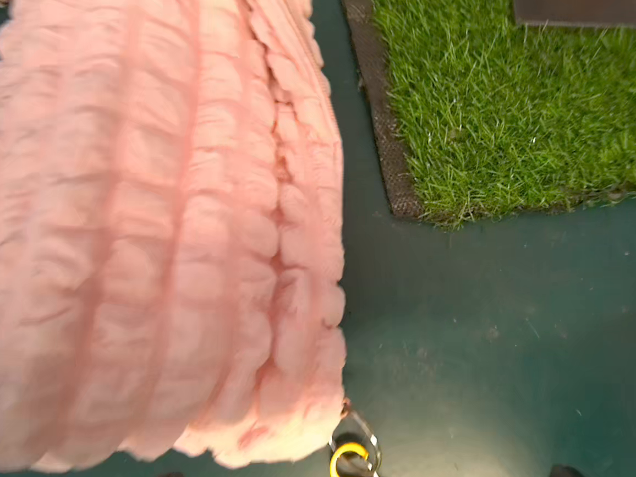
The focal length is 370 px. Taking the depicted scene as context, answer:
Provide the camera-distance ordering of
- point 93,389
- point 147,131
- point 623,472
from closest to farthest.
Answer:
1. point 93,389
2. point 147,131
3. point 623,472

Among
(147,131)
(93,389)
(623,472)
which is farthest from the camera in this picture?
(623,472)

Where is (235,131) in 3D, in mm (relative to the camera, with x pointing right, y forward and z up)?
(-37, 181, 46)

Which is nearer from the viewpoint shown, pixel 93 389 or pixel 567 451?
pixel 93 389

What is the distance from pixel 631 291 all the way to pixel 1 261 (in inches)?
12.41

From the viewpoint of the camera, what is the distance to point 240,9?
0.639 feet

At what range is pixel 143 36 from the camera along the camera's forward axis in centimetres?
17.2

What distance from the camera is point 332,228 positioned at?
0.192 metres

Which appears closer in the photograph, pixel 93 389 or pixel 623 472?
pixel 93 389

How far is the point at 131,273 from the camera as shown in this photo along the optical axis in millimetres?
152

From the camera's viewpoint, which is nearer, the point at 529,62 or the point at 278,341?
the point at 278,341

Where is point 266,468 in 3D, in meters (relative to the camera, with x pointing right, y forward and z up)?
(-0.027, 0.204, -0.120)

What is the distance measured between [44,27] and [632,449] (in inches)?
14.19

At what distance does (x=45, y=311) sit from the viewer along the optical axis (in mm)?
140

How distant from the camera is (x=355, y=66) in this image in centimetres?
24.1

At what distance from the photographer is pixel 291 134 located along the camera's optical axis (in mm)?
198

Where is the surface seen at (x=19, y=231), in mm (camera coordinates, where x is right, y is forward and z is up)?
(-107, 152, 2)

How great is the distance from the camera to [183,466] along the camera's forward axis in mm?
208

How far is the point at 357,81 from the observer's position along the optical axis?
239 millimetres

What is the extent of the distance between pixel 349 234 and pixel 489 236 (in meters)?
0.087

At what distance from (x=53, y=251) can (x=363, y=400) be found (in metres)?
0.158

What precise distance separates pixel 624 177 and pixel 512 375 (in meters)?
0.138
